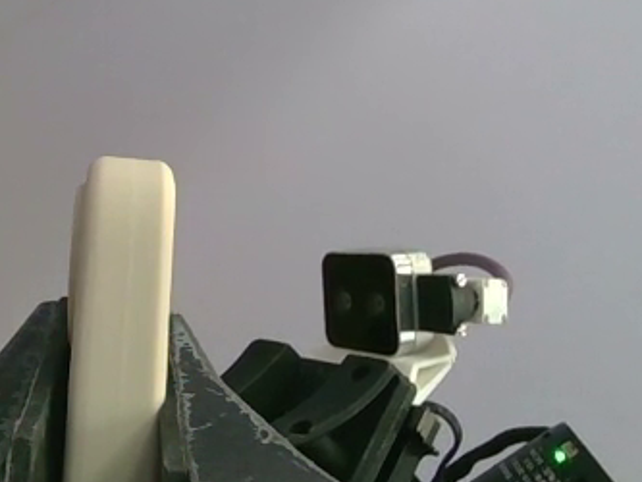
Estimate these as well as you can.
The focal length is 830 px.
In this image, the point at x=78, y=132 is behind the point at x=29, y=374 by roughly 770 millimetres.
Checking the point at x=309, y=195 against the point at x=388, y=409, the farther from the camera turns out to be the point at x=309, y=195.
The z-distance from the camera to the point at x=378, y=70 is 859 millimetres.
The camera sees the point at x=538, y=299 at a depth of 814 millimetres.
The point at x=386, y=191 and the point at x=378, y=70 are 126 millimetres apart.
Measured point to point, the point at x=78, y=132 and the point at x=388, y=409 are 667 millimetres apart.
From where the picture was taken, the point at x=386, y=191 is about 839 millimetres away.
